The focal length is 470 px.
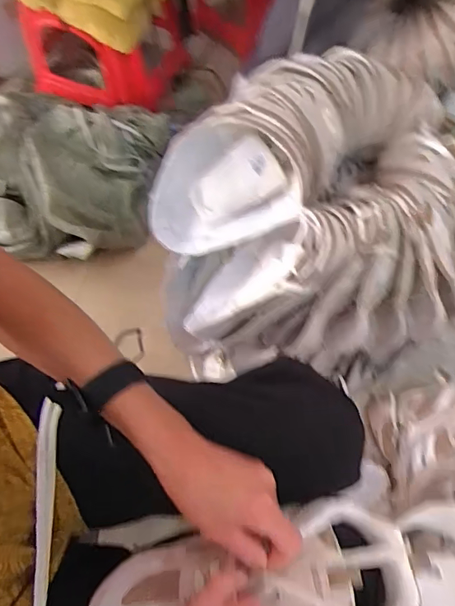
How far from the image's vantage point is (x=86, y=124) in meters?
0.973

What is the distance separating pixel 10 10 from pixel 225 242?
28.22 inches

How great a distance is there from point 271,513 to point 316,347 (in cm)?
36.0

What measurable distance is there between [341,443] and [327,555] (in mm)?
96

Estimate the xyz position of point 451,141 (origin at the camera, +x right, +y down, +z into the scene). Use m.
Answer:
(0.326, -0.234, 0.681)

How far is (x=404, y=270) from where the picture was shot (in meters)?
0.651

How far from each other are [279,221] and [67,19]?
61.5 cm

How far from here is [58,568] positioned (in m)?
0.423

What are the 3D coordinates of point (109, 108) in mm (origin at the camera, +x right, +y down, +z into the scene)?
(-258, -425, 1038)

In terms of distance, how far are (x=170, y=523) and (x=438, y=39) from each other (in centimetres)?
87.4

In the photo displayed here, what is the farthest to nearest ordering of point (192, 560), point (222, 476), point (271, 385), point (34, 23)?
point (34, 23), point (271, 385), point (192, 560), point (222, 476)

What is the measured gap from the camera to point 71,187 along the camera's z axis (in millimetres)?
951

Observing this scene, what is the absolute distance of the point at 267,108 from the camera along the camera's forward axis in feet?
2.028

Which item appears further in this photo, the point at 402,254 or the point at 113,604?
the point at 402,254

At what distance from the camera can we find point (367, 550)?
357 millimetres

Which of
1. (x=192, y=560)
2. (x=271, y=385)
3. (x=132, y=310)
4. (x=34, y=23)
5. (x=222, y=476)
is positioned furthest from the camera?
(x=34, y=23)

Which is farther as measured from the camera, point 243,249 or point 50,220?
point 50,220

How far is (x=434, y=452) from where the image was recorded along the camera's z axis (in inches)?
25.63

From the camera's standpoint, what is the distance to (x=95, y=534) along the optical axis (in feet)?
1.510

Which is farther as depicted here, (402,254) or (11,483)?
(402,254)

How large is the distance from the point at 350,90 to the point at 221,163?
0.205m

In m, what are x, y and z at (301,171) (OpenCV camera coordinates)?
(0.103, -0.182, 0.652)

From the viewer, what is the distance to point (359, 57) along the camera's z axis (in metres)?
0.768
